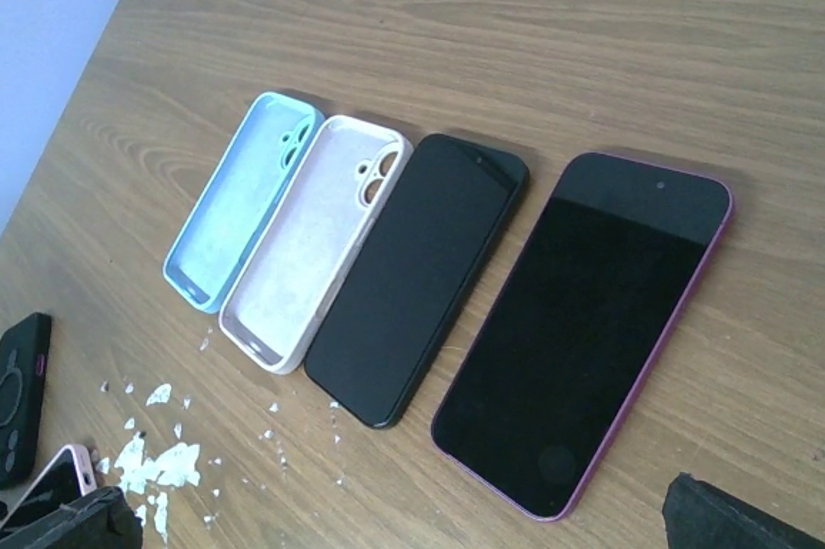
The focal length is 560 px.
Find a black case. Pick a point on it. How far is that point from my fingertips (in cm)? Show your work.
Where the fingertips would meet: at (403, 516), depth ≈ 9.6 cm
Black case: at (16, 401), depth ≈ 47.7 cm
Forward = object depth − fingertip depth = 47.7 − 9.6 = 38.1 cm
Right of the fingertips ≈ -33.2 cm
Down from the fingertips ≈ 3.3 cm
Total distance = √(forward² + right² + down²) = √(38.1² + (-33.2)² + 3.3²) = 50.6 cm
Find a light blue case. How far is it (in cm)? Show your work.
Pixel: (231, 214)
Opposite edges: (185, 297), (295, 100)
Size in pixels = √((295 − 185)² + (297 − 100)²) = 226 px
True size ≈ 15.2 cm
Depth = focal length × true size ÷ size in pixels = 560 × 15.2 ÷ 226 = 37.7 cm
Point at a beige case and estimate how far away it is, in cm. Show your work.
Pixel: (281, 294)
Opposite edges: (250, 355), (371, 124)
Size in pixels = √((371 − 250)² + (355 − 124)²) = 261 px
True size ≈ 15.3 cm
Depth = focal length × true size ÷ size in pixels = 560 × 15.3 ÷ 261 = 32.8 cm
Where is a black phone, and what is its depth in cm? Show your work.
Pixel: (424, 251)
Opposite edges: (343, 405), (481, 146)
Size in pixels = √((481 − 343)² + (405 − 146)²) = 293 px
True size ≈ 14.6 cm
Depth = focal length × true size ÷ size in pixels = 560 × 14.6 ÷ 293 = 27.9 cm
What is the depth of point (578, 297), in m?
0.228
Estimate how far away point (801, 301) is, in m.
0.191
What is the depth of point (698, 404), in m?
0.200
